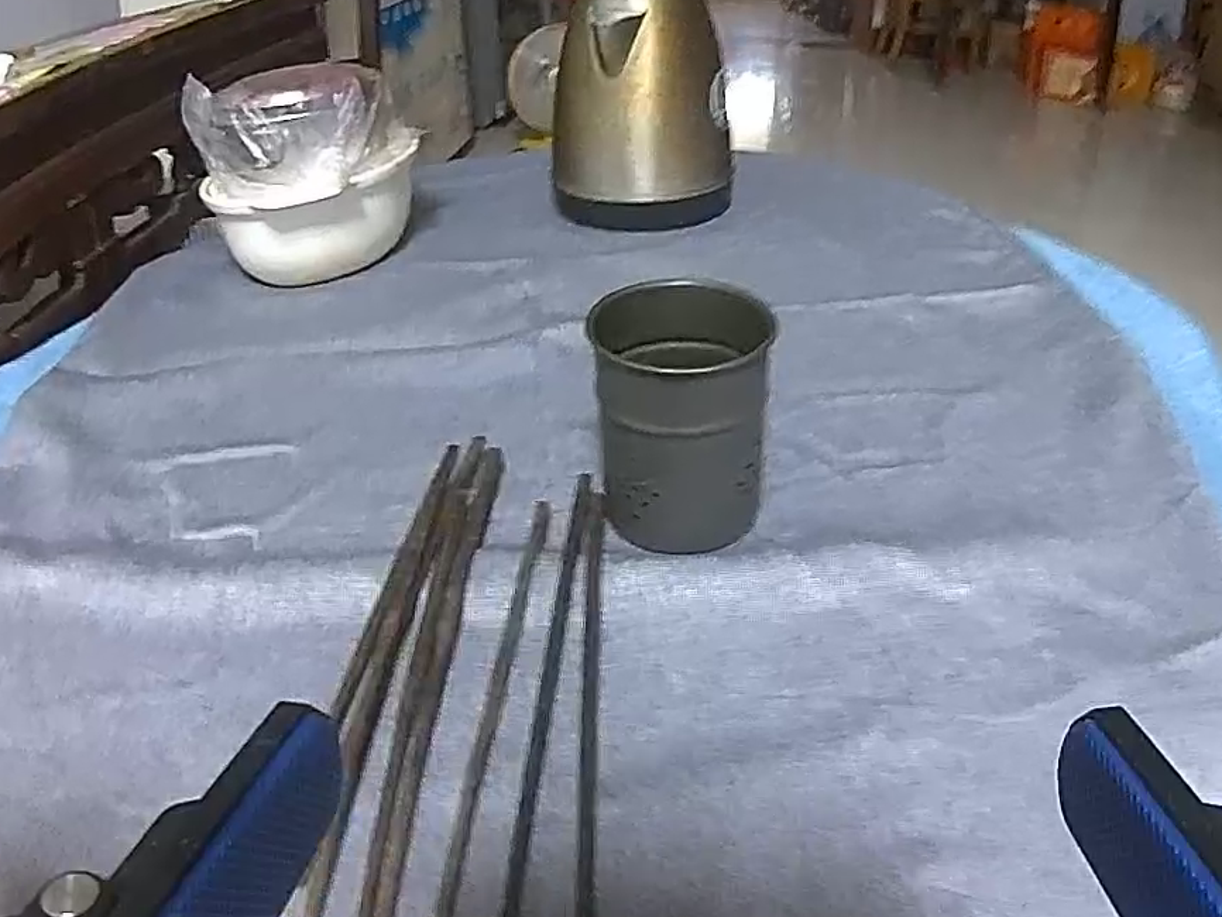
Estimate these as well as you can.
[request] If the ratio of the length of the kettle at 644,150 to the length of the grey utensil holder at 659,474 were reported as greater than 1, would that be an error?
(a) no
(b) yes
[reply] a
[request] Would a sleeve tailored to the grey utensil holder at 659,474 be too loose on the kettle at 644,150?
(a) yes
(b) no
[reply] b
